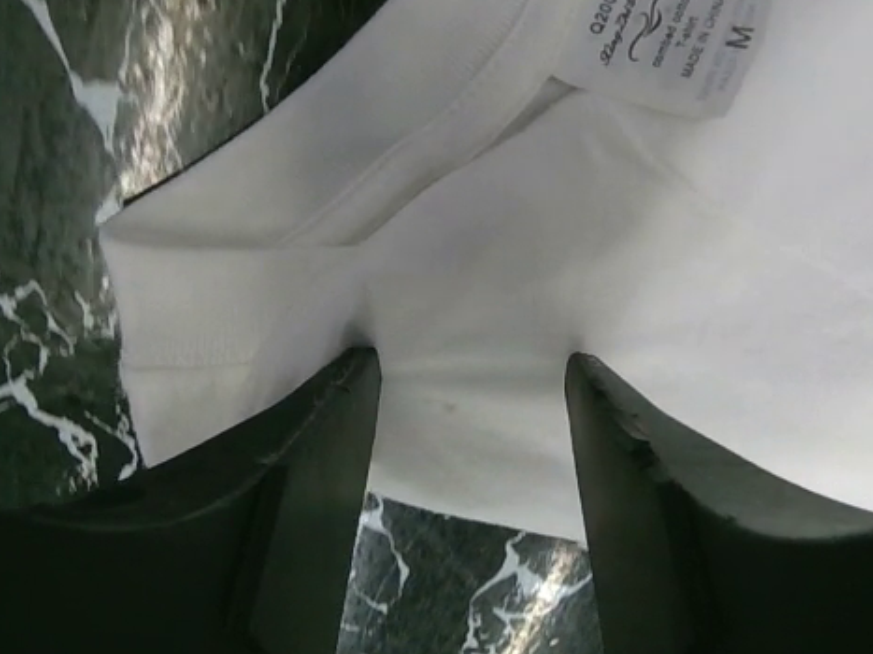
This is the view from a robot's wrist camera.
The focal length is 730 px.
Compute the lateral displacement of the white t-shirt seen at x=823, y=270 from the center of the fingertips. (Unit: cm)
Best guess: 7.4 cm to the right.

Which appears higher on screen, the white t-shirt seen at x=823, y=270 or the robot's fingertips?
The white t-shirt seen at x=823, y=270 is higher in the image.

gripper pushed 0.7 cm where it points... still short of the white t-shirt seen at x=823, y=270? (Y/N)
Y

